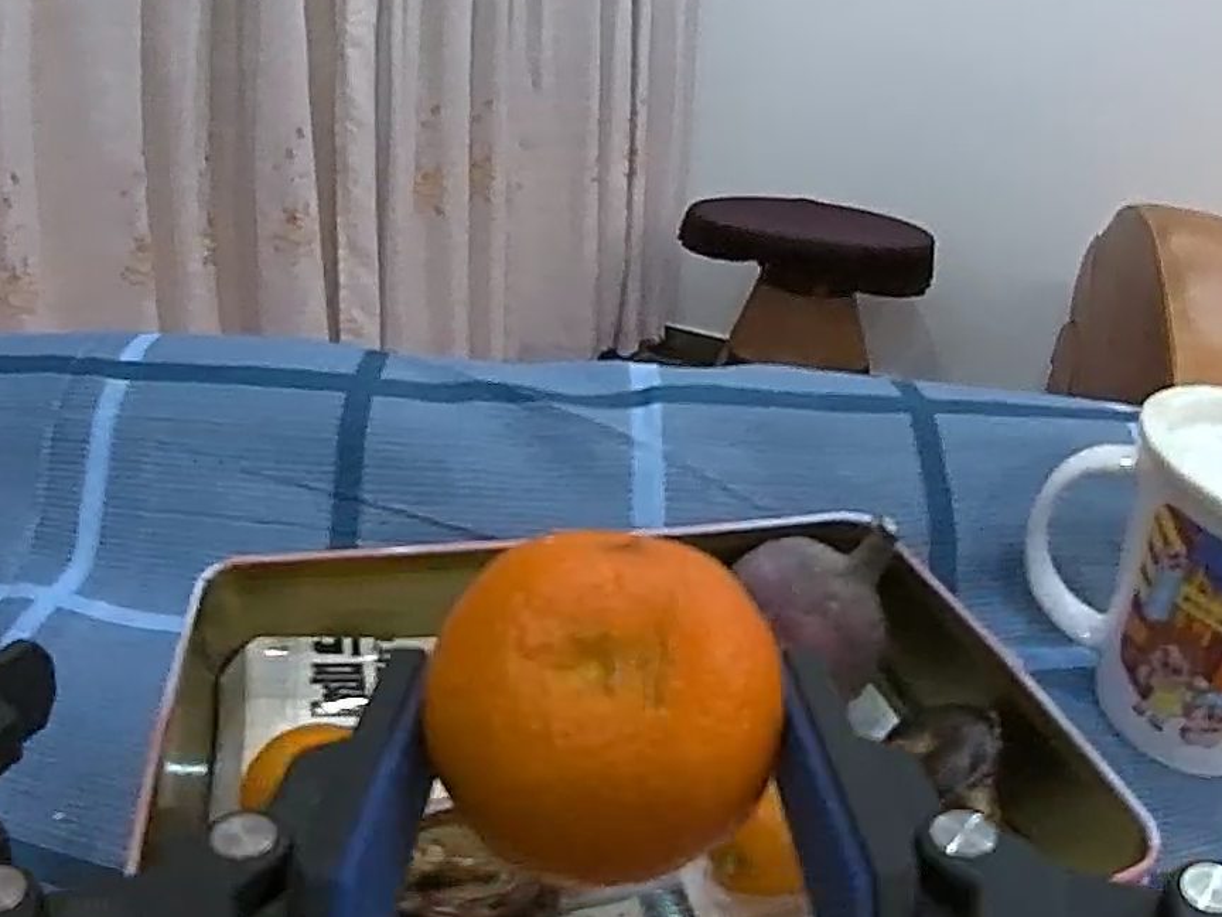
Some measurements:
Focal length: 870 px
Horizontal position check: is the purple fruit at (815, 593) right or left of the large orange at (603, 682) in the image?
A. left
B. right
B
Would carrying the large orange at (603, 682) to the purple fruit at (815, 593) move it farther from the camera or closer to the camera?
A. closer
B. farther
B
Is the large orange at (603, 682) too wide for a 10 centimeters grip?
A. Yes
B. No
B
